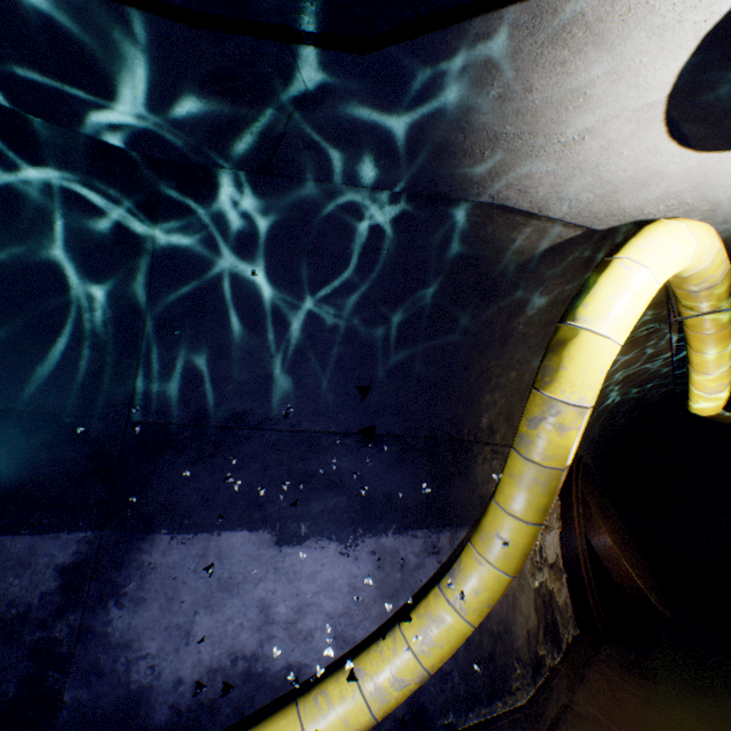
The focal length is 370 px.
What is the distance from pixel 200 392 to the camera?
3.52 meters

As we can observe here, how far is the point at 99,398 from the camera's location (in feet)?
10.9

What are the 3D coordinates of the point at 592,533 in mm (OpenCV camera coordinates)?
(3484, 2589, 5617)

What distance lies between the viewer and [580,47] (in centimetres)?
178

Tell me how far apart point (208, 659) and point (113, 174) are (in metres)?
3.89

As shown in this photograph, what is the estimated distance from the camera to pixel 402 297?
3445 mm

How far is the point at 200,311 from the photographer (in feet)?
11.0

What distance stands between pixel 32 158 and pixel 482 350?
3.94 meters

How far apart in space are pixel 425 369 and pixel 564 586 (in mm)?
4350

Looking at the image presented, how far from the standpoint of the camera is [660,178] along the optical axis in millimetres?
2492

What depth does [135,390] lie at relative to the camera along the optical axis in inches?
135

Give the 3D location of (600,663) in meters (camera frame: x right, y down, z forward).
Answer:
(3.36, 4.25, 5.23)

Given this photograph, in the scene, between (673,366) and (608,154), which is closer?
(608,154)

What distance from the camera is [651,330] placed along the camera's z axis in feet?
16.0

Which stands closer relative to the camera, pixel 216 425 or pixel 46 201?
pixel 46 201

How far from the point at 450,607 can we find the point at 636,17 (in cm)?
370

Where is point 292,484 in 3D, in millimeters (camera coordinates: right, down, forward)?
(-710, 1169, 3580)

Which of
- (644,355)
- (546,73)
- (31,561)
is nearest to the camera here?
(546,73)

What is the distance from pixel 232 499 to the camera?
136 inches

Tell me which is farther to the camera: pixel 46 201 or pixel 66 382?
pixel 66 382

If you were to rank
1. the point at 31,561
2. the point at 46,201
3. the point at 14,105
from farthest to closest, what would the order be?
the point at 31,561, the point at 46,201, the point at 14,105

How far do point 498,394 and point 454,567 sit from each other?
1.95m

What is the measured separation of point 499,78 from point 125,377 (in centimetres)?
365
